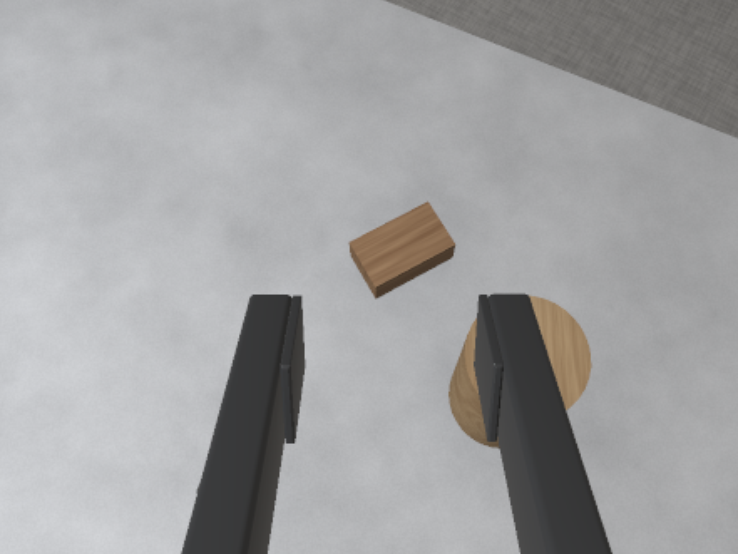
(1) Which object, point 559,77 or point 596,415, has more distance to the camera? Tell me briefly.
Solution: point 559,77
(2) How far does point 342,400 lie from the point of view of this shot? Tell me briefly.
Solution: It's roughly 30.9 cm from the lens.
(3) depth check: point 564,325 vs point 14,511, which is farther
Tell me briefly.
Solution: Probably point 14,511.
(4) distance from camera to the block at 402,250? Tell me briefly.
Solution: 31.3 cm or so.
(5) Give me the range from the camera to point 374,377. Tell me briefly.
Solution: The camera is 31.2 cm from point 374,377.
